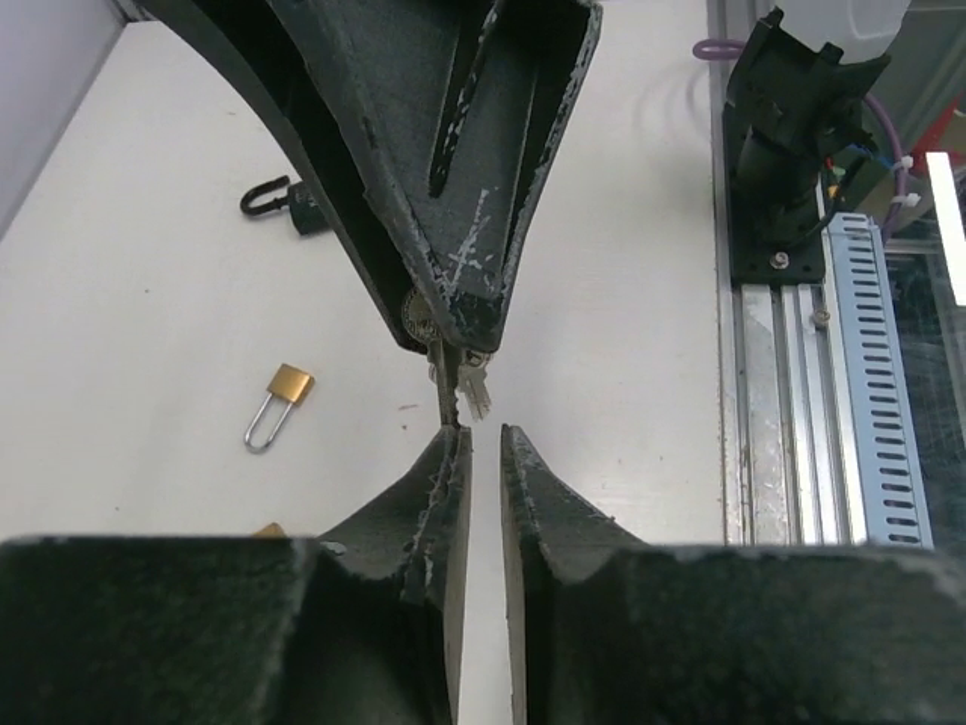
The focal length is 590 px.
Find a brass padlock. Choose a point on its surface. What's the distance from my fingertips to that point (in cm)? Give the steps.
Where the fingertips would meet: at (484, 440), depth ≈ 14.9 cm
Brass padlock: at (290, 385), depth ≈ 47.1 cm
Forward = object depth - fingertip depth = 47.1 - 14.9 = 32.2 cm
Right of the fingertips ≈ -15.4 cm
Down from the fingertips ≈ -0.4 cm
Distance = √(forward² + right² + down²) = √(32.2² + (-15.4)² + (-0.4)²) = 35.7 cm
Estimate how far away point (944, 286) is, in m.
0.449
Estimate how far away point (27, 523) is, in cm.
46.4
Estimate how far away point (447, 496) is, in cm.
9.8
